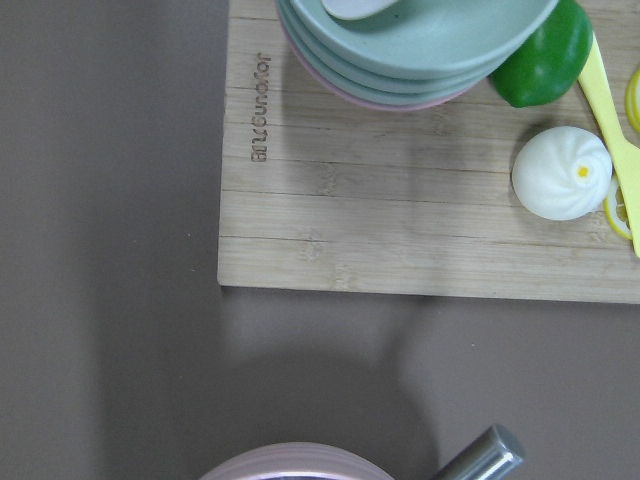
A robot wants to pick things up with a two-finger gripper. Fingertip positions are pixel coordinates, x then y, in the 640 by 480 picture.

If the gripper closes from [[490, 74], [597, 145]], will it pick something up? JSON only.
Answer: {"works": false, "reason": "slips"}

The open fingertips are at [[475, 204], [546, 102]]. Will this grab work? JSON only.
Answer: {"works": false, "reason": "slips"}

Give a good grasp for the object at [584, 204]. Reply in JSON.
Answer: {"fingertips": [[546, 113], [558, 236]]}

